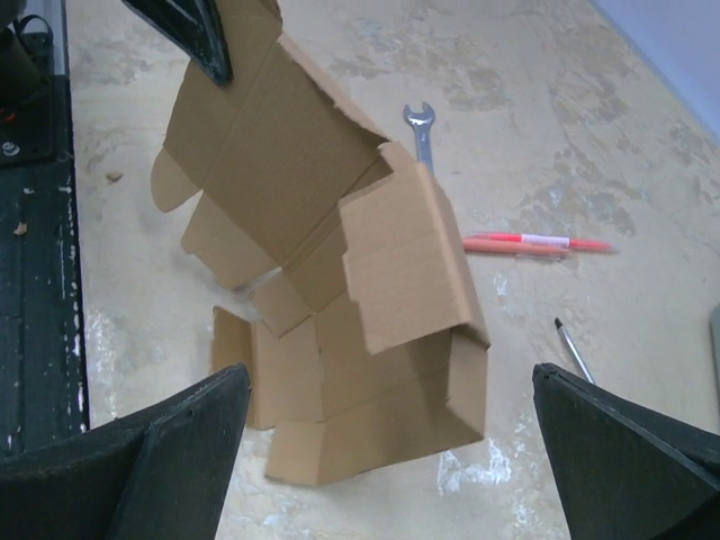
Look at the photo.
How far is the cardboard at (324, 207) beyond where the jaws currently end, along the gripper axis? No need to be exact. 0.18 meters
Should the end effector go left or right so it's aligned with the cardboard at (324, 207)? left
